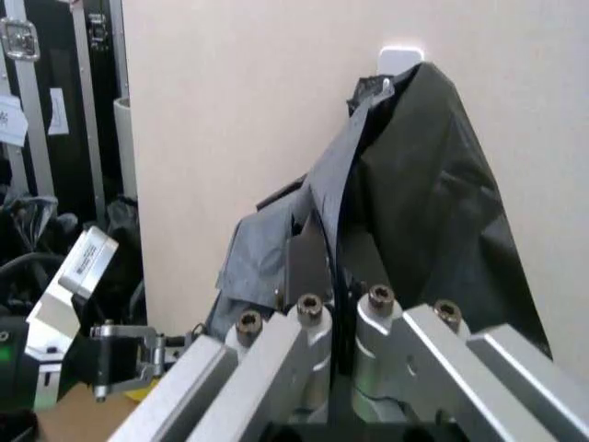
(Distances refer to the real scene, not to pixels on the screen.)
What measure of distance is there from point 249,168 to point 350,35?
22.2 cm

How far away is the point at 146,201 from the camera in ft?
2.358

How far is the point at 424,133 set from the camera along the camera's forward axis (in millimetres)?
144

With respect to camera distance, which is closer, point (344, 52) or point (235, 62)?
point (344, 52)

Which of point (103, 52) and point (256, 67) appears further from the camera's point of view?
point (103, 52)

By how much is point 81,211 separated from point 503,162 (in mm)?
1213

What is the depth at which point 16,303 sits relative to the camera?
697 millimetres

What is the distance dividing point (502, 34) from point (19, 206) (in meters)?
0.948

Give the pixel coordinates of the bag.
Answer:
(423, 184)

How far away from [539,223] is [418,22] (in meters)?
0.193

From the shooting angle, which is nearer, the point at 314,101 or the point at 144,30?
the point at 314,101

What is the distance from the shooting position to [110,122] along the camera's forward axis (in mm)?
1101

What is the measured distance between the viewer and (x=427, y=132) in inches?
5.69

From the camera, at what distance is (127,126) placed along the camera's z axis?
1019 mm

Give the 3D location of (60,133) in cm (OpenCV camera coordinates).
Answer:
(-74.4, -21.4, 95.3)

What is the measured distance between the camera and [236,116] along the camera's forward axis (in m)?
0.497

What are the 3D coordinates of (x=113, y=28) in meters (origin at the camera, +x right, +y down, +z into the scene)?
(-0.722, -0.590, 1.202)

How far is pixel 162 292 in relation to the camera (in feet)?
2.489
